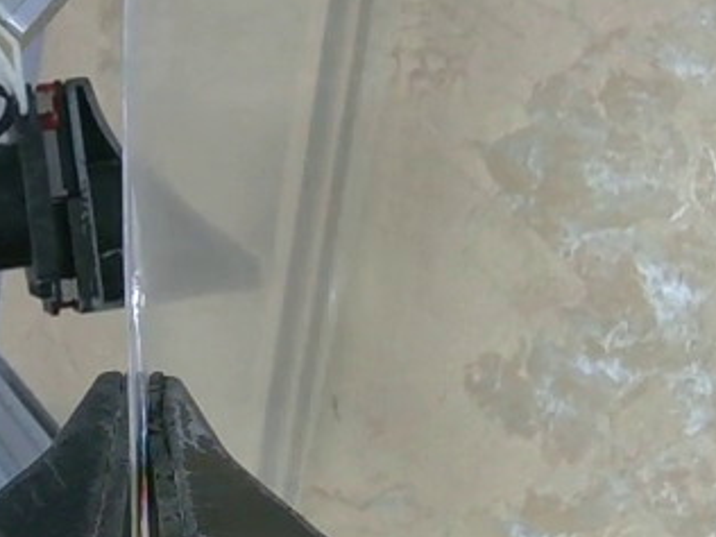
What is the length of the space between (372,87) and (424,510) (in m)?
0.180

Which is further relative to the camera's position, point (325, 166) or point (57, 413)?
point (57, 413)

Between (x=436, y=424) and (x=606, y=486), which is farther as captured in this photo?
(x=436, y=424)

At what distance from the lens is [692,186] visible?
1.075 ft

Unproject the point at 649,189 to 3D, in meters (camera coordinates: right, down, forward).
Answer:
(0.090, -0.026, 0.338)

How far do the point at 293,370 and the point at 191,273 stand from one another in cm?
6.7

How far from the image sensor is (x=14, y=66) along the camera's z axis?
1.325 feet

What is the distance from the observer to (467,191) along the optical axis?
0.397 meters

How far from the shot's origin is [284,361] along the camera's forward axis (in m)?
0.466

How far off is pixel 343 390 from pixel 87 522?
0.366m

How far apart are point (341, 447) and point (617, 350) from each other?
0.146 metres

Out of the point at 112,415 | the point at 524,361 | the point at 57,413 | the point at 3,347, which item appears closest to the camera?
the point at 112,415

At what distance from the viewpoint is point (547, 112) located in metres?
0.371

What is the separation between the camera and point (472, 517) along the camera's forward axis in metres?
0.388

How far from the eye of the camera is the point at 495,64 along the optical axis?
0.391 m

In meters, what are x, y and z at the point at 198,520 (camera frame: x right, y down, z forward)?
(-0.014, 0.022, 0.087)

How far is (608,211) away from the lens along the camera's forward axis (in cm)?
35.0

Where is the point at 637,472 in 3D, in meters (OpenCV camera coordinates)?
(0.085, 0.064, 0.337)

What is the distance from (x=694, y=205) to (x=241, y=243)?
205mm

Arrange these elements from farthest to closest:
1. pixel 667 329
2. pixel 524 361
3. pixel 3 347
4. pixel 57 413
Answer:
pixel 3 347, pixel 57 413, pixel 524 361, pixel 667 329

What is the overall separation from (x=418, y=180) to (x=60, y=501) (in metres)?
0.340

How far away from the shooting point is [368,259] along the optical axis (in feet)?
1.445

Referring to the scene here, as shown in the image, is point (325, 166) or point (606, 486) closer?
point (606, 486)
